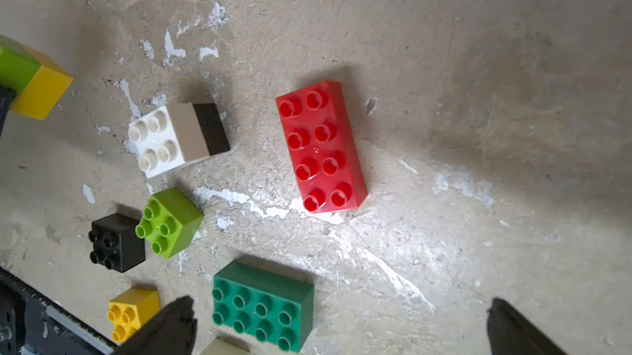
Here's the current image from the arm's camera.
Question: With view-space z negative in front of the camera, would the yellow brick at (133, 308) or the long red studded plastic brick at (316, 127) have a z of greater magnitude? Choose the yellow brick at (133, 308) or the long red studded plastic brick at (316, 127).
a. the long red studded plastic brick
b. the yellow brick
Answer: b. the yellow brick

Question: If each object's y is its pixel distance from the top edge of the image, which is farther from zero, the long red studded plastic brick at (316, 127) or the dark green brick at (262, 304)?
a. the dark green brick
b. the long red studded plastic brick
Answer: a. the dark green brick

Question: If the robot collected items in top-down order as shown in the photo, which of the long red studded plastic brick at (316, 127) or the dark green brick at (262, 304) would be collected earlier?
a. the dark green brick
b. the long red studded plastic brick
Answer: b. the long red studded plastic brick

Question: Which of the yellow brick at (133, 308) or the dark green brick at (262, 304) would a right-to-left scan of the image pass over second?
a. the dark green brick
b. the yellow brick
Answer: b. the yellow brick

Question: Gripper's leading side when heading for the dark green brick at (262, 304), camera view: left or right?
a. left
b. right
Answer: a. left

Question: A list of the two items meant to run from left to right was accidentally written right to left. Which item heads that mistaken list, the long red studded plastic brick at (316, 127) or the yellow brick at (133, 308)?
a. the long red studded plastic brick
b. the yellow brick
Answer: a. the long red studded plastic brick

